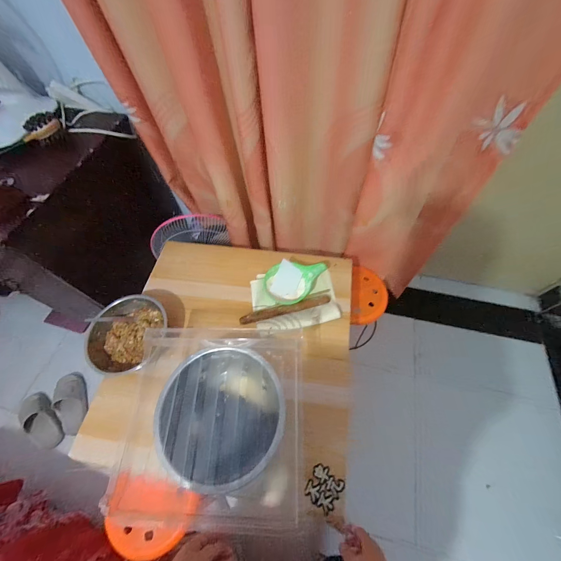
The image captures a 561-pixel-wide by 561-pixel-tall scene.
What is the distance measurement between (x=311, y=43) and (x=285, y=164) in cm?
29.5

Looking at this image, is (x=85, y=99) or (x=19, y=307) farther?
(x=19, y=307)

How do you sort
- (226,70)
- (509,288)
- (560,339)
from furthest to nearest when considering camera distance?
(509,288) → (560,339) → (226,70)

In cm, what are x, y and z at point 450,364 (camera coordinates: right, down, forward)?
(82.5, 40.9, 124.2)

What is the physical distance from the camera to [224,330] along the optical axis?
741 millimetres

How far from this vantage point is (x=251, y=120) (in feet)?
2.214

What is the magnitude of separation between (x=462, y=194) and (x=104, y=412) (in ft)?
4.109

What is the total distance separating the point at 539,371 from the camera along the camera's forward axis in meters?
1.157

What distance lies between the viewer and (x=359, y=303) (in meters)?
1.048

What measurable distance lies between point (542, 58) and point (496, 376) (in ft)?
3.953

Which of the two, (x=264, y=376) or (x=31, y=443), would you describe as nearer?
(x=264, y=376)

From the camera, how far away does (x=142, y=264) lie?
103.9 cm

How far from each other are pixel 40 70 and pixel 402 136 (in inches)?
47.09

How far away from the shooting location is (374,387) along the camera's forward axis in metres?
1.345

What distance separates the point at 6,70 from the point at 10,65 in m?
0.018

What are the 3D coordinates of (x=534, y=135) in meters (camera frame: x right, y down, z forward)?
(1.104, -0.629, 1.107)

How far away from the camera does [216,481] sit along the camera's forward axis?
514mm

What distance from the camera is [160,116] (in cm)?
75.2

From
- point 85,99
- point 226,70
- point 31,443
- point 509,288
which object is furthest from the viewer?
point 509,288

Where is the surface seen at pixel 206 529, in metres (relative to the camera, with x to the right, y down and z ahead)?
(-0.220, 0.742, 0.761)

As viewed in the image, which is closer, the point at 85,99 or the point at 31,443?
the point at 85,99

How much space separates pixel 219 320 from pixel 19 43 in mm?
1086

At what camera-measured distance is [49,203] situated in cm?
73.1
